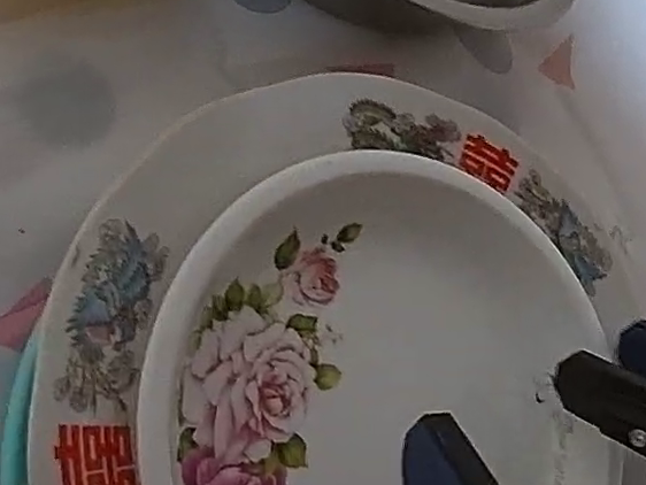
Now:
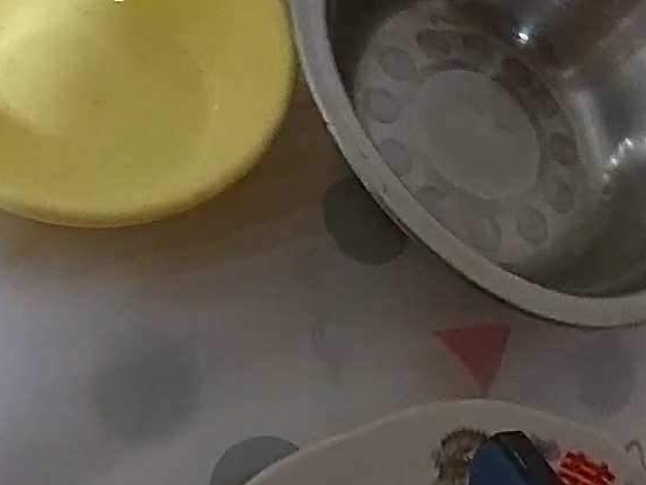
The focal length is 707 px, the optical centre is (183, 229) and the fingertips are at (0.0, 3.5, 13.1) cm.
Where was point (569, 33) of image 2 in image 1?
out of view
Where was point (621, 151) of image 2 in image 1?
out of view
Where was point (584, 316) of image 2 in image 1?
[460, 13]
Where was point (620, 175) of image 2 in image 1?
out of view
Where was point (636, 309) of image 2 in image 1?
[503, 14]
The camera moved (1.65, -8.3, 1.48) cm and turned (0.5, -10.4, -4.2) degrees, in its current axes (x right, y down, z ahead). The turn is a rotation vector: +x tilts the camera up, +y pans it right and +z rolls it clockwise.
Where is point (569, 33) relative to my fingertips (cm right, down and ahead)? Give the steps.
Same point in image 1: out of view, so can't triangulate
Depth ≈ 24.8 cm
Right of the camera ≈ 15.7 cm
Down from the camera ≈ -7.9 cm
From the fingertips = (right, down, depth) − fingertips = (15.7, -7.9, 24.8) − (0.0, 3.5, 13.1) = (15.7, -11.4, 11.7) cm
Between the fingers? no
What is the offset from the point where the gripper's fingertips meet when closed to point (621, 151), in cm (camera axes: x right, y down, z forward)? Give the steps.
Same point in image 1: out of view, so can't triangulate
Depth ≈ 24.1 cm
Right of the camera ≈ 17.4 cm
Down from the camera ≈ -3.1 cm
From the fingertips = (right, down, depth) − fingertips = (17.4, -3.1, 24.1) − (0.0, 3.5, 13.1) = (17.4, -6.6, 11.0) cm
Between the fingers? no
